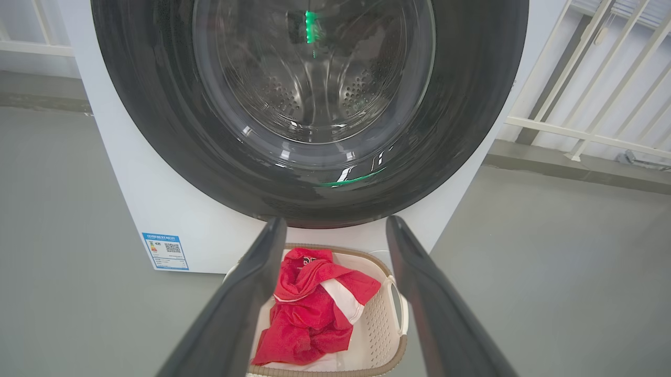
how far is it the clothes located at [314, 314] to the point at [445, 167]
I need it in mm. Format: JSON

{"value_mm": 320}

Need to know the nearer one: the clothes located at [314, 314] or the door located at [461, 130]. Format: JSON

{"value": "door"}

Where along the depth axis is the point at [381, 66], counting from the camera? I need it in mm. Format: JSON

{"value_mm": 350}

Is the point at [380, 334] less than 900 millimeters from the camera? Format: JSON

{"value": true}

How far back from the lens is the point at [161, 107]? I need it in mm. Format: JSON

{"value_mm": 318}

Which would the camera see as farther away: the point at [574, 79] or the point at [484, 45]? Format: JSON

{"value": "point at [574, 79]"}

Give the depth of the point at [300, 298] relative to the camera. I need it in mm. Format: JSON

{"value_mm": 424}

